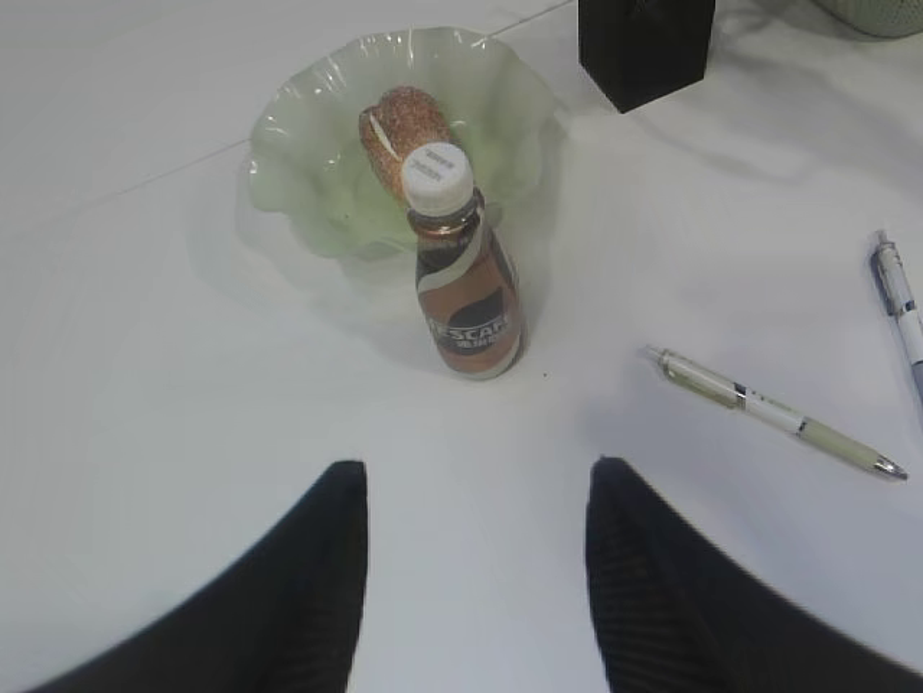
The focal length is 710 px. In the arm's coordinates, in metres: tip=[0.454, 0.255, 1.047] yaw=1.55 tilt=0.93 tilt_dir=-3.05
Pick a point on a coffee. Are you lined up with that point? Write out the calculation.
Coffee: at (465, 290)
Spot straight below the gripper: (547, 682)
Gap right in the image ≈ -0.029 m
Gap up in the image ≈ 0.168 m
Image right, in the arm's axes = (cos(yaw), sin(yaw)) = (cos(1.55), sin(1.55)) = (0.021, 1.000)
Image up, in the arm's axes = (-sin(yaw), cos(yaw)) = (-1.000, 0.021)
Move = gap right · image right + gap up · image up = -0.029 · (0.021, 1.000) + 0.168 · (-1.000, 0.021) = (-0.169, -0.025) m
New position = tip + move = (0.454, 0.255) + (-0.169, -0.025) = (0.285, 0.230) m
Distance to move = √((-0.169)² + (-0.025)²) = 0.171 m
Lined up (within 0.02 m)? 0.171 ≥ 0.02, so no
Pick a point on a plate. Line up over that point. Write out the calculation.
Plate: at (310, 188)
Spot straight below the gripper: (547, 682)
Gap right in the image ≈ -0.156 m
Gap up in the image ≈ 0.323 m
Image right, in the arm's axes = (cos(yaw), sin(yaw)) = (cos(1.55), sin(1.55)) = (0.021, 1.000)
Image up, in the arm's axes = (-sin(yaw), cos(yaw)) = (-1.000, 0.021)
Move = gap right · image right + gap up · image up = -0.156 · (0.021, 1.000) + 0.323 · (-1.000, 0.021) = (-0.326, -0.149) m
New position = tip + move = (0.454, 0.255) + (-0.326, -0.149) = (0.128, 0.106) m
Distance to move = √((-0.326)² + (-0.149)²) = 0.358 m
Lined up before moving (within 0.02 m)? 0.358 ≥ 0.02, so no
